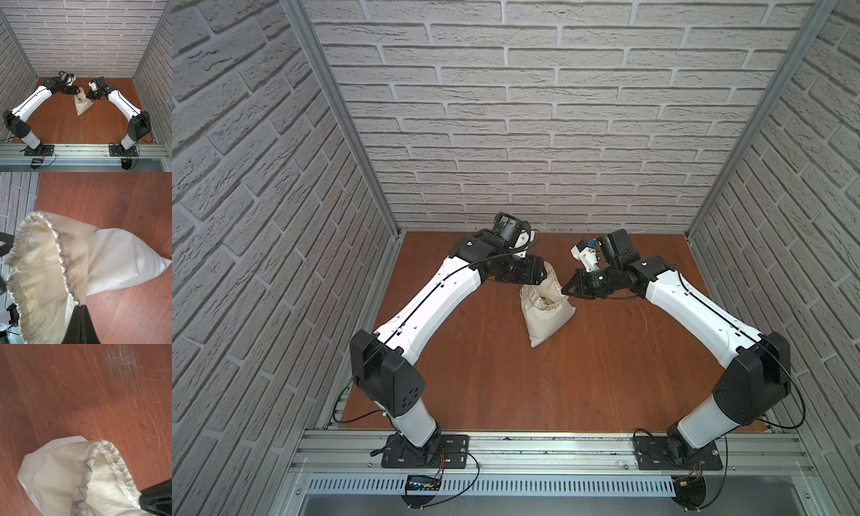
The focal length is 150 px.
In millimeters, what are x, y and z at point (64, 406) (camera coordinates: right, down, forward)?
(-50, -50, 364)

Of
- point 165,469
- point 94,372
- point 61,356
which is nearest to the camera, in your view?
point 61,356

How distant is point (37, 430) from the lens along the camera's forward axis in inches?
12.95

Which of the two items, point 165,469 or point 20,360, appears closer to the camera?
point 20,360

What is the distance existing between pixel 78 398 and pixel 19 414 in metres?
0.14

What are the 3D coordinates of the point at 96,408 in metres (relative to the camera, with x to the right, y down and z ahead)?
(0.027, -0.051, 0.395)

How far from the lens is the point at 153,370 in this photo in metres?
0.50

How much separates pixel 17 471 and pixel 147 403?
0.40 metres

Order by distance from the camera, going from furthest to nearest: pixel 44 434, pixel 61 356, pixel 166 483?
pixel 61 356
pixel 44 434
pixel 166 483

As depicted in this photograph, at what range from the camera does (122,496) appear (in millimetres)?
150

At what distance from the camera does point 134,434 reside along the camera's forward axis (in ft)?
1.39

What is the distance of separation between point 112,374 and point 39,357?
194mm

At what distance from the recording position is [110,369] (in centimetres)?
43.8

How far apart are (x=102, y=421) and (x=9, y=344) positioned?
264 mm

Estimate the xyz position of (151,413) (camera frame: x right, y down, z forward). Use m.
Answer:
(0.207, -0.046, 0.466)

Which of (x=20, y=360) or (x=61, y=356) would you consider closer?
(x=20, y=360)

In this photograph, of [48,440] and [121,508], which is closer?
[121,508]

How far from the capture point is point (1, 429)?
0.30 m

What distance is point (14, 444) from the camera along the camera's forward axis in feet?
1.01

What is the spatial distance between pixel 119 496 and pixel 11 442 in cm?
24.5

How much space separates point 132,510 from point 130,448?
272mm

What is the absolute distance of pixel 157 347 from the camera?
530mm

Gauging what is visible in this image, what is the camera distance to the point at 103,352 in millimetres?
439
